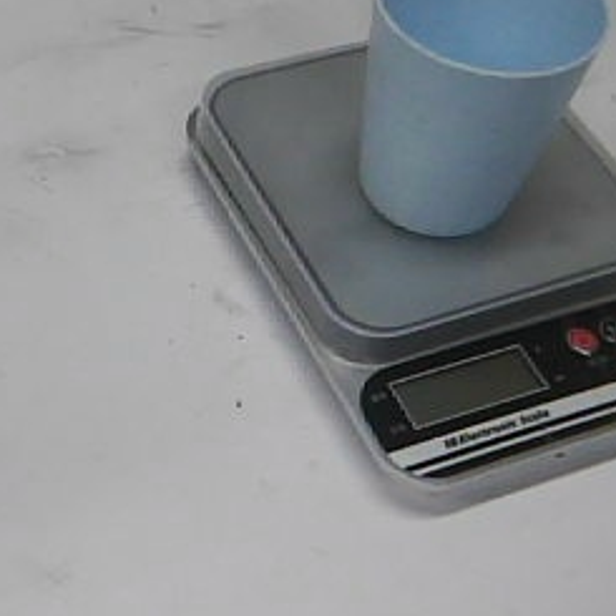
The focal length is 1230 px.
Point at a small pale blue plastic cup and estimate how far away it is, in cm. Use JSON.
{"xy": [486, 18], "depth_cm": 43.3}
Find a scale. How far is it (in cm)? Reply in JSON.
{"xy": [516, 353], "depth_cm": 44.1}
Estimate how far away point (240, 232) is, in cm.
47.3
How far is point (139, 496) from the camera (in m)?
0.42
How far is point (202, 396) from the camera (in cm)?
44.8
